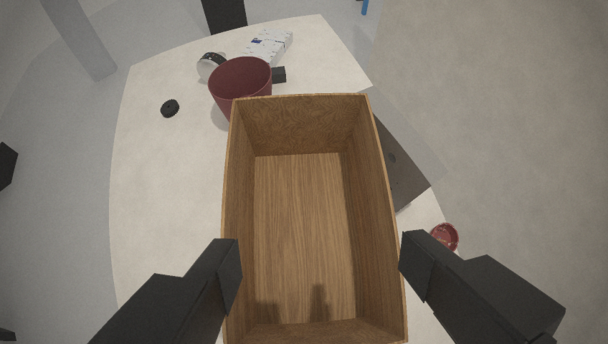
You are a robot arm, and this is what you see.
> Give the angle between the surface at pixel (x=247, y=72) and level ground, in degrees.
around 84°
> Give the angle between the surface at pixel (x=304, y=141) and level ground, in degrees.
around 90°
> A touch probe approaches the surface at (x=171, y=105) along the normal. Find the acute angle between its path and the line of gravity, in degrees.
around 1°
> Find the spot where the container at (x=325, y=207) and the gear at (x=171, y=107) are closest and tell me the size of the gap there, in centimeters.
around 23.3 centimeters
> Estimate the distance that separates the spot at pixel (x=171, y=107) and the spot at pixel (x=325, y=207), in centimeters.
around 41.1 centimeters
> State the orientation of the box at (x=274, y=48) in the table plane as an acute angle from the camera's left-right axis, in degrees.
around 70°
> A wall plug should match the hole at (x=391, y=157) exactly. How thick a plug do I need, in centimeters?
around 1.7 centimeters
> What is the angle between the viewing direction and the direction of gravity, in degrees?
around 25°
